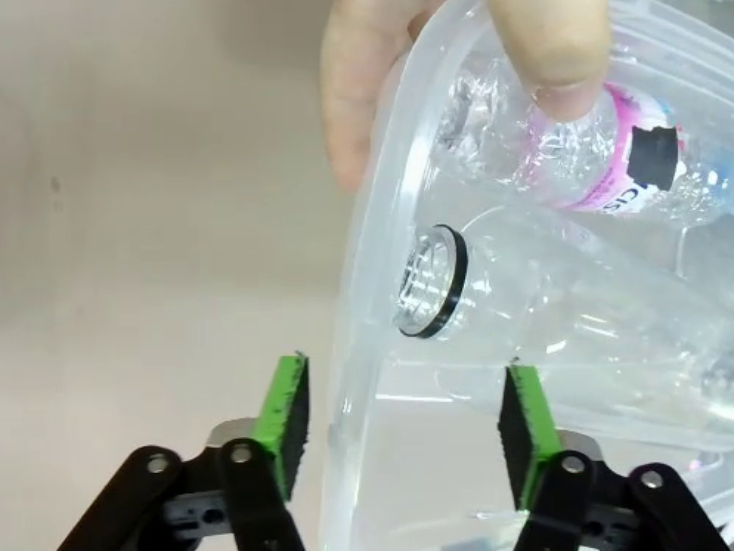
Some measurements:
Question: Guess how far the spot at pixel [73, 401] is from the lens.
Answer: 36.6 centimetres

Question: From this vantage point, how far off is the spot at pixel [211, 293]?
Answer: 36.7 centimetres

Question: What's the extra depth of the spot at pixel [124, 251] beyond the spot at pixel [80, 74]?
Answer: 5.6 centimetres

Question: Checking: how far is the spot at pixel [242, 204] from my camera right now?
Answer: 34.7 centimetres

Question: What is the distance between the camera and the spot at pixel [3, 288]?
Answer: 31.4 centimetres

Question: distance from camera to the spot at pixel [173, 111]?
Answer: 30.6 centimetres

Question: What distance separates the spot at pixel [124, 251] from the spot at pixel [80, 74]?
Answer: 12.0 centimetres

